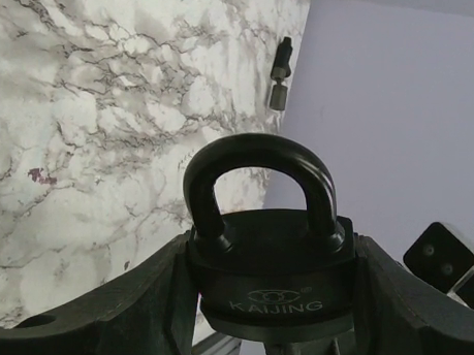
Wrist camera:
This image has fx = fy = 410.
### Set the gripper width for the black metal padlock: how wide is it (centimeters)?
Just about 5.2 centimeters.

### camera to the black metal padlock distance pls
Answer in centimeters.
Depth: 11.7 centimeters.

